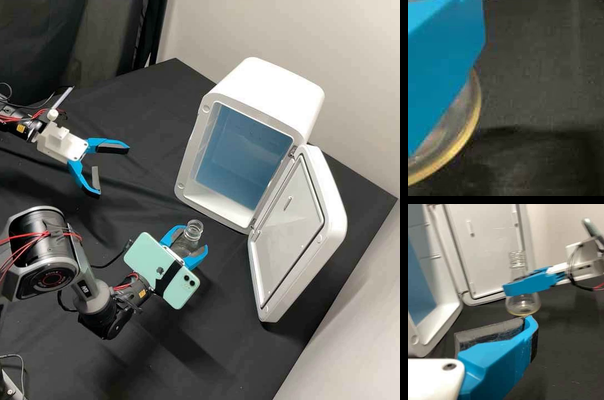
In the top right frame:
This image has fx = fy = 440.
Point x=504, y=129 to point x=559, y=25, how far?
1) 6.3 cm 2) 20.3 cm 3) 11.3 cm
3
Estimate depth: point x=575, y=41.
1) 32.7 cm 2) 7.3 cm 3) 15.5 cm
1
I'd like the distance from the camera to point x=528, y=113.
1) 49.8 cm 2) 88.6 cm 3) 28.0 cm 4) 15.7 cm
3
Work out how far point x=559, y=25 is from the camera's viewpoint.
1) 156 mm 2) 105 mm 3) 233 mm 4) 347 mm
4
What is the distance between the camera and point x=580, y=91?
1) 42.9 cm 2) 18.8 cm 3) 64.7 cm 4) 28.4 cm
4
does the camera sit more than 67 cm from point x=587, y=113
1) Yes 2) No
2
